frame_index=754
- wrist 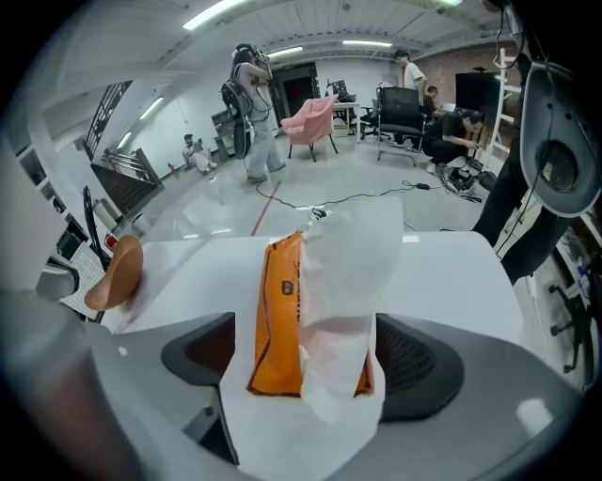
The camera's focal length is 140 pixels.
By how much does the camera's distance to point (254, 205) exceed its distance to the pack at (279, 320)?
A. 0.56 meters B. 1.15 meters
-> B
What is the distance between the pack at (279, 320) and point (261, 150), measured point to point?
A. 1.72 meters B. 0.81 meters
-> A
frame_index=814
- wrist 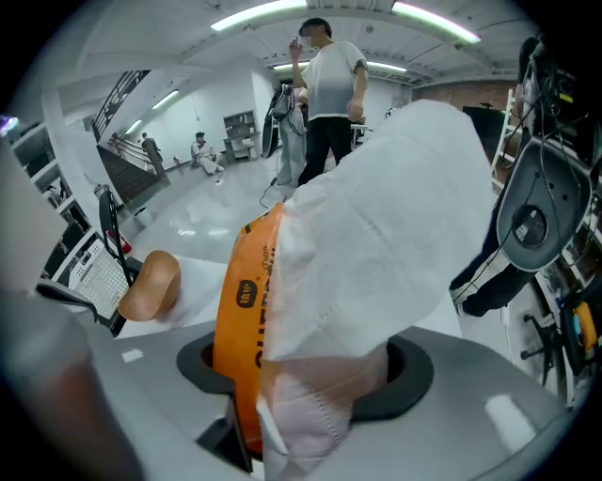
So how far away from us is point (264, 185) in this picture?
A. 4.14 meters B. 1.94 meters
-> B
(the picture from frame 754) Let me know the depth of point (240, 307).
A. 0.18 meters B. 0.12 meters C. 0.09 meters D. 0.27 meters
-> A
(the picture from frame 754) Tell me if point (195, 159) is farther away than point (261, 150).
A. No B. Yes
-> B
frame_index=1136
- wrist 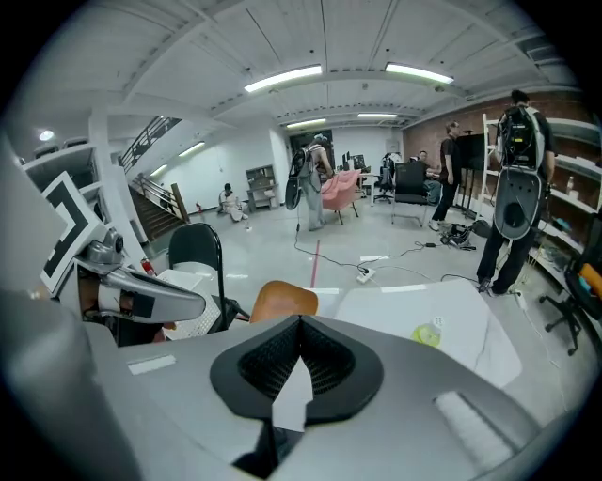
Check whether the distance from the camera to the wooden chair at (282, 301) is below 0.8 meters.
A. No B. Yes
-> B
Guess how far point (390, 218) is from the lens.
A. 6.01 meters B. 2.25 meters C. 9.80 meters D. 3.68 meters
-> B
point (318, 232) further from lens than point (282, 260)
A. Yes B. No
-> A
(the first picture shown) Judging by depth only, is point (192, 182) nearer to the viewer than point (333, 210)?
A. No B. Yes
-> A
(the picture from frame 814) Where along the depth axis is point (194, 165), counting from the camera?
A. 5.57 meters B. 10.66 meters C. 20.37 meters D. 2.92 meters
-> D
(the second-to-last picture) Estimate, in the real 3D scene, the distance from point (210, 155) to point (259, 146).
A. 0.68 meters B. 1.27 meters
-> B
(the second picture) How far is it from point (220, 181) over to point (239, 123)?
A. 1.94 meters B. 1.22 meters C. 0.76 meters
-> A
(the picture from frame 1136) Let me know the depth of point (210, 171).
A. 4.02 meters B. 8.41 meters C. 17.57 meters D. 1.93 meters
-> A
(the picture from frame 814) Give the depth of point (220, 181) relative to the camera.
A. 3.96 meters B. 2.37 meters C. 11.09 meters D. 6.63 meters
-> B
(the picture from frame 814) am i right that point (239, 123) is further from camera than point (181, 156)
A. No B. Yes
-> A
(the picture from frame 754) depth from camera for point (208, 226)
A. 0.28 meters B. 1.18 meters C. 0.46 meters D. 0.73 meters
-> B
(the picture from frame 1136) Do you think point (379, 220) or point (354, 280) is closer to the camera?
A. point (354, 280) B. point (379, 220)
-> A
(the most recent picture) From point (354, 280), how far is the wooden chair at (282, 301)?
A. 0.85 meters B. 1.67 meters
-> A
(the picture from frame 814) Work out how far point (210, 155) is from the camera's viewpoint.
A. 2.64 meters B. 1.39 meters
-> A
